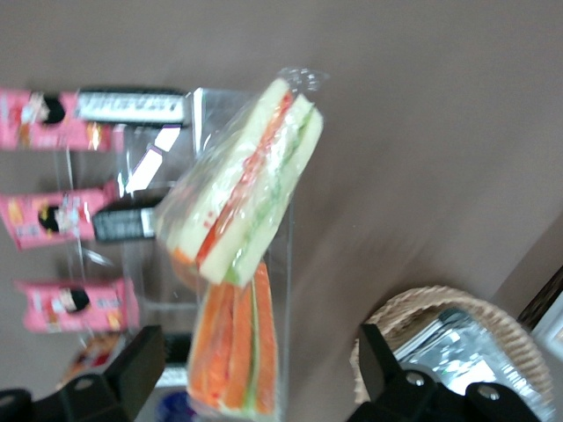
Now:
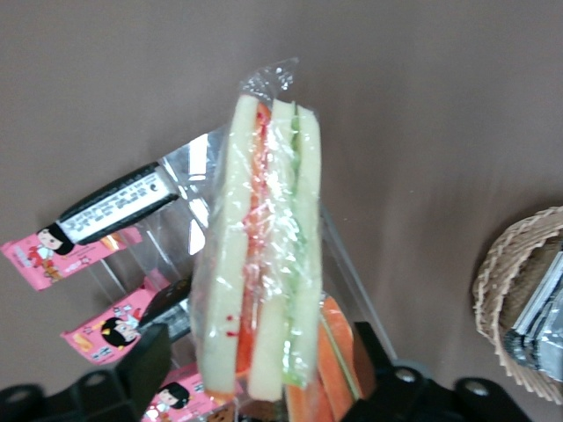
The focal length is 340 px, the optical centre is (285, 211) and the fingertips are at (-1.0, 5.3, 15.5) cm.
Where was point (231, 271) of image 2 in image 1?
[224, 185]
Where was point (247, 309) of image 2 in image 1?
[223, 216]
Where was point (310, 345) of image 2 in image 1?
[253, 263]
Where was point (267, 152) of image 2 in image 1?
[280, 125]
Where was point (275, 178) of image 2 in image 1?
[278, 145]
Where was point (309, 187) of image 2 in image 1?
[297, 164]
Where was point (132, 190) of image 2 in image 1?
[155, 99]
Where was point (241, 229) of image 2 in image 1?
[241, 164]
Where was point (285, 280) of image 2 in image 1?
[256, 212]
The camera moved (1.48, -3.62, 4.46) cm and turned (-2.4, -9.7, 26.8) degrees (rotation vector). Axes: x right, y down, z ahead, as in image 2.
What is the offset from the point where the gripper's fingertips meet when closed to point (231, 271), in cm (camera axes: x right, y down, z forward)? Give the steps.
Match in image 1: (224, 185)
Lens distortion: small
Without the rotation = (224, 185) rotated by (2.4, 9.7, -26.8) degrees = (272, 188)
Parallax in y = 188 − 271 = -83 px
Pixels from centre = 188 − 211 = -23 px
Depth = (focal length × move down − pixels from centre × move ahead) ÷ parallax = (340 × (-3.62) − (-23) × 4.46) ÷ (-83) = (-1230.8 − (-102.58)) ÷ (-83) = -1128.22 ÷ (-83) = 13.6 cm
Right of the camera = (x − centre x) × depth ÷ focal length = (231 − 285) × 13.6 ÷ 340 = -2.2 cm
Down from the camera = (y − centre y) × depth ÷ focal length = (271 − 211) × 13.6 ÷ 340 = 2.4 cm
Offset = (right, down, depth) − fingertips = (-2.2, 2.4, 13.6) − (-1.0, 5.3, 15.5) = (-1.2, -2.9, -1.9) cm
Would the fingertips close on that exact spot? no
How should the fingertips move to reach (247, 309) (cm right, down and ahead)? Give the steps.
Match in image 1: (223, 216)
Lens distortion: small
Without the rotation = (223, 216) rotated by (2.4, 9.7, -26.8) degrees = (285, 216)
Parallax in y = 216 − 309 = -93 px
Pixels from centre = 216 − 211 = 5 px
Depth = (focal length × move down − pixels from centre × move ahead) ÷ parallax = (340 × (-3.62) − 5 × 4.46) ÷ (-93) = (-1230.8 − 22.3) ÷ (-93) = -1253.1 ÷ (-93) = 13.5 cm
Right of the camera = (x − centre x) × depth ÷ focal length = (247 − 285) × 13.5 ÷ 340 = -1.5 cm
Down from the camera = (y − centre y) × depth ÷ focal length = (309 − 211) × 13.5 ÷ 340 = 3.9 cm
Offset = (right, down, depth) − fingertips = (-1.5, 3.9, 13.5) − (-1.0, 5.3, 15.5) = (-0.5, -1.4, -2.0) cm
Would the fingertips close on that exact spot? maybe
